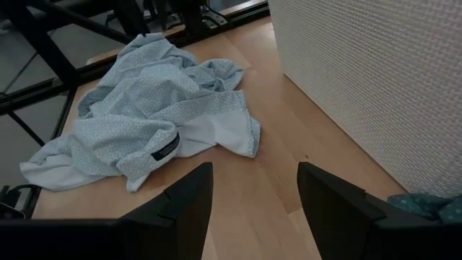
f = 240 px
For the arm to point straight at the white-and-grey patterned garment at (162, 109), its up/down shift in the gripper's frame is 4.2 centimeters down.
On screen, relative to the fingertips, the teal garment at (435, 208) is lower.
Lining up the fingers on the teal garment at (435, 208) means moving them 17.2 centimeters right and 8.3 centimeters down.
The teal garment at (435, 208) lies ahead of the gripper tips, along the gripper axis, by 7.6 centimeters.
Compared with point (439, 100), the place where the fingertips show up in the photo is lower.
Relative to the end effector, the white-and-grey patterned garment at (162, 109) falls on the left.
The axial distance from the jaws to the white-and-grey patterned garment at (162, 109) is 26.3 centimeters.
